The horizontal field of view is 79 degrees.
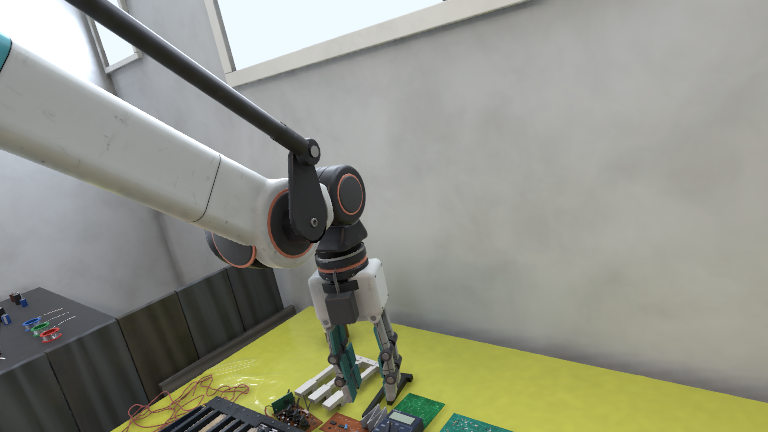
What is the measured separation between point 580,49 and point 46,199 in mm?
1806

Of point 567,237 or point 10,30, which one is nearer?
point 567,237

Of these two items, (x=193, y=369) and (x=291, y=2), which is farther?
(x=193, y=369)

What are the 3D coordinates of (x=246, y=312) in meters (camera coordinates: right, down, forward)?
(-0.411, 0.289, 1.397)

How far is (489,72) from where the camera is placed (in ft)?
2.86

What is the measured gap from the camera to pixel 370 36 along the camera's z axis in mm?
988

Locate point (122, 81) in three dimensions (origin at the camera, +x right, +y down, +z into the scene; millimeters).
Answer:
(-1004, -516, 1793)

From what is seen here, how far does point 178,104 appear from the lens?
1594mm

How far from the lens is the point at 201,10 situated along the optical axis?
1348mm

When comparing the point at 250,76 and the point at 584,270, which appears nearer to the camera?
the point at 584,270

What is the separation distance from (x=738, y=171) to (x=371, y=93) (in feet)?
2.29

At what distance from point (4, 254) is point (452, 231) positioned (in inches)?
61.17

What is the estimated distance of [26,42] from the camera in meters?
1.63

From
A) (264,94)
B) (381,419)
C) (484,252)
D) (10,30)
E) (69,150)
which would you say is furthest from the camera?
(10,30)

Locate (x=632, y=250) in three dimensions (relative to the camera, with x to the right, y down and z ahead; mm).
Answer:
(434, 60, 816)

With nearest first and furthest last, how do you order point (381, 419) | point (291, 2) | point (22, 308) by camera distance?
point (381, 419), point (291, 2), point (22, 308)

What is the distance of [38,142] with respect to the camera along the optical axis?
11.18 inches

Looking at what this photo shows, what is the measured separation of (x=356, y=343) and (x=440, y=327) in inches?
8.36

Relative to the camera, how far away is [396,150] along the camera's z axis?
1070 millimetres

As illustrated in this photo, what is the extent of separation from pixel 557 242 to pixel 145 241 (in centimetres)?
169.5

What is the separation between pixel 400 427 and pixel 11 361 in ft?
3.00

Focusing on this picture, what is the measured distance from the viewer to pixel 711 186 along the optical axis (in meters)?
0.71

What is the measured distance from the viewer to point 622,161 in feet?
2.56
